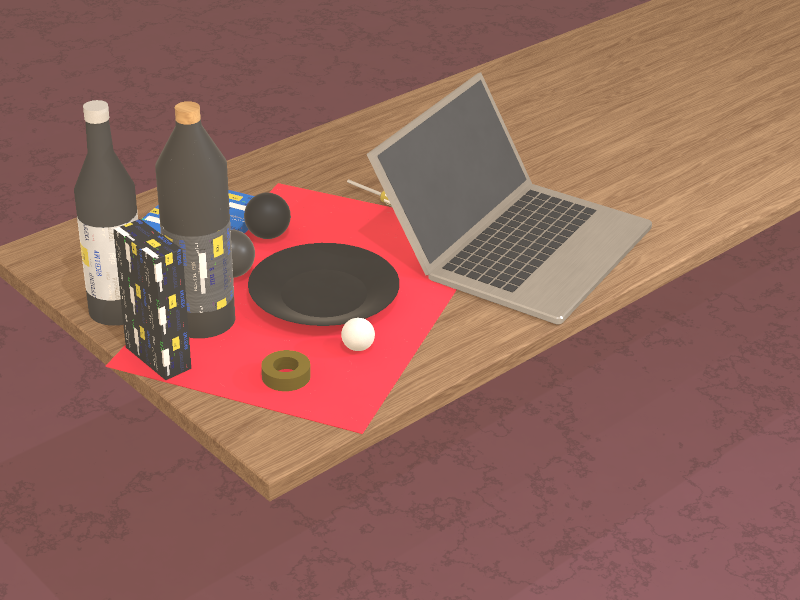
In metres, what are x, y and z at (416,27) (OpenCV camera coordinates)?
(0.050, -0.832, 4.474)

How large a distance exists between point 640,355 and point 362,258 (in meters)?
1.188

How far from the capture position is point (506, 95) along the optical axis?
251.7cm

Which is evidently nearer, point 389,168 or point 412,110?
point 389,168

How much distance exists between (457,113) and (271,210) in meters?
0.308

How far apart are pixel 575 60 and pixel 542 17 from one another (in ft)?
6.463

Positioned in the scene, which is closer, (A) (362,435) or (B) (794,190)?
(A) (362,435)

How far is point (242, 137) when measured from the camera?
151.86 inches

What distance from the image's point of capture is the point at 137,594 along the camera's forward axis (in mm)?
2478

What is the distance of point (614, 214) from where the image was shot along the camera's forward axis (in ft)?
7.095

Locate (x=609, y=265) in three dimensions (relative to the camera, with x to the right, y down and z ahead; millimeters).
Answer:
(292, -48, 2046)

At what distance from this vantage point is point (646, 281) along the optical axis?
2.043 m

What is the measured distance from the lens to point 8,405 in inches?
114.11

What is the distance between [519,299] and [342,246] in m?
0.268

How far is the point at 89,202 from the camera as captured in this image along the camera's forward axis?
1824 mm

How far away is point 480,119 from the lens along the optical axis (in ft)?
7.112

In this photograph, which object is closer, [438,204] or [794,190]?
[438,204]
